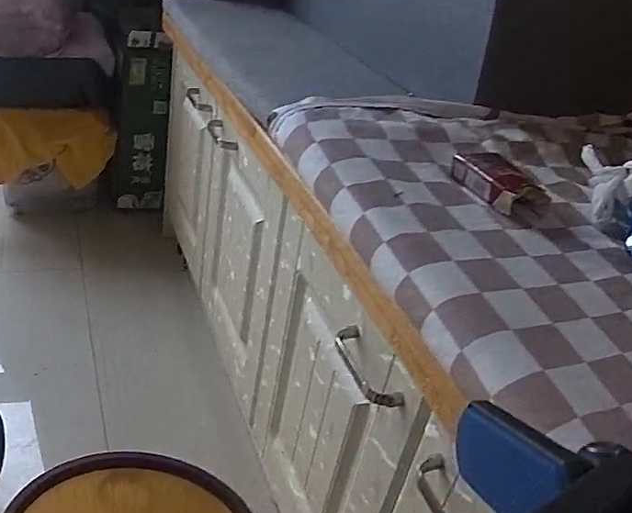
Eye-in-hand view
Measured from the camera, the closer of point (240, 42) and point (107, 150) is point (240, 42).
Of point (587, 354) and point (230, 299), the camera is farther from point (230, 299).
From the lens, point (202, 417) is about 42.2 in away.
Between point (623, 260) and point (297, 197), the one that lies farther from the camera is point (297, 197).
The distance from point (297, 197) to point (623, 260) is 12.5 in.
